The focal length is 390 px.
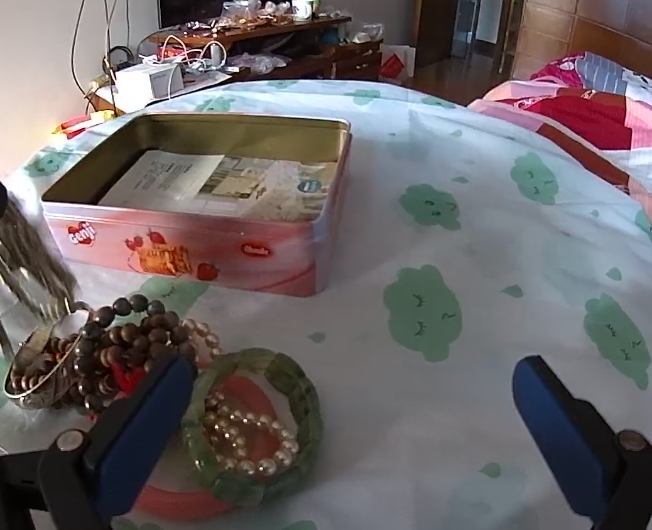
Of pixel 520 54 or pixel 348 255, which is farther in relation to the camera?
pixel 520 54

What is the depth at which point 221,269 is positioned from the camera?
0.209m

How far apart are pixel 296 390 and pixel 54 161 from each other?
0.351 metres

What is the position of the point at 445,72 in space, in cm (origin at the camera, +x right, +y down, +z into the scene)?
(109.7, -179.4, 314.9)

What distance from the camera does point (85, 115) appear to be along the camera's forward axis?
1246 millimetres

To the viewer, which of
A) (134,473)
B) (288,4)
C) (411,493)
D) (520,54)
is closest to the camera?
(134,473)

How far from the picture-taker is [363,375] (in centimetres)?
17.4

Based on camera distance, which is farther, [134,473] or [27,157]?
[27,157]

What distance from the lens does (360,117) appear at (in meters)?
0.407

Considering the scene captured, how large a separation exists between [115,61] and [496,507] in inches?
67.33

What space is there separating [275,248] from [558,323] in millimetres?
165

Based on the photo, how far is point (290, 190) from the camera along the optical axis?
0.973ft

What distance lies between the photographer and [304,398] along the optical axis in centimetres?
15.6

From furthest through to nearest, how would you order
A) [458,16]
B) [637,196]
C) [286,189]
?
[458,16]
[637,196]
[286,189]

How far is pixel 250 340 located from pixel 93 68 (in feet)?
5.082

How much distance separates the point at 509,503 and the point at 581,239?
21.1 centimetres

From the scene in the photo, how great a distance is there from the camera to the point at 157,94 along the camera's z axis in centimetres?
102.8

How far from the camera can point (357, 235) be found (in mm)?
258

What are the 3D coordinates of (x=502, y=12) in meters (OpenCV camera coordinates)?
(2.133, -3.100, 3.611)

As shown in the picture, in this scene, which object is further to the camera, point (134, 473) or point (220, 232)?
point (220, 232)

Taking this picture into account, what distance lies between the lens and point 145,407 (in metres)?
0.082

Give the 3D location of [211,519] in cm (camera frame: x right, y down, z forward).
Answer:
(-4.4, 9.5, 11.6)

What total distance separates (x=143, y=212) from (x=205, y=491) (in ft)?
0.475
